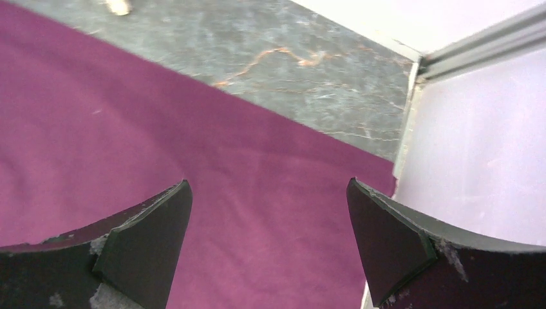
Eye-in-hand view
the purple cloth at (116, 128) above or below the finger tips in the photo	above
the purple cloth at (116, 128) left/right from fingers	14.4 cm to the left
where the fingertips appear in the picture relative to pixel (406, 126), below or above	below
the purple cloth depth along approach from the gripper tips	10.2 cm
